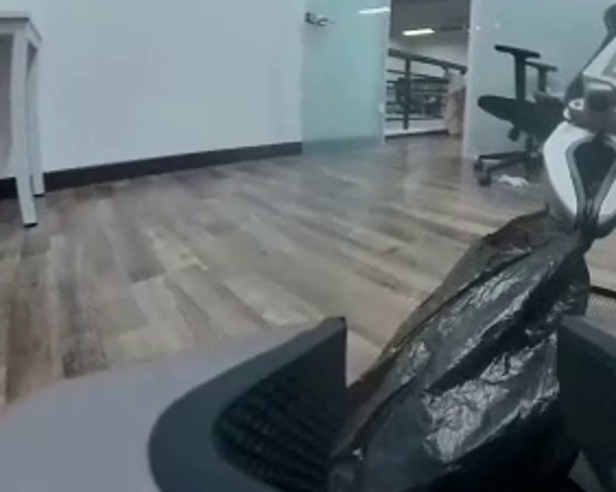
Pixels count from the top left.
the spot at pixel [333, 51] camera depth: 2.38 m.
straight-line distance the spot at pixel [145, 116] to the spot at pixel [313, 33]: 1.32 m.
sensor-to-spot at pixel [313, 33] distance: 2.24 m.
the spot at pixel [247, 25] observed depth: 1.99 m.
